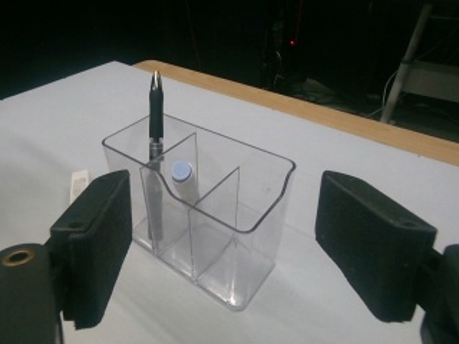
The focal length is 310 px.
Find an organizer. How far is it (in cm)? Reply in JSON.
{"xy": [213, 234], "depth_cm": 19.2}
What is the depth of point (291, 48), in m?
2.046
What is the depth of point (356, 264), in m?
0.080
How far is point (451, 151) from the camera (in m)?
0.408
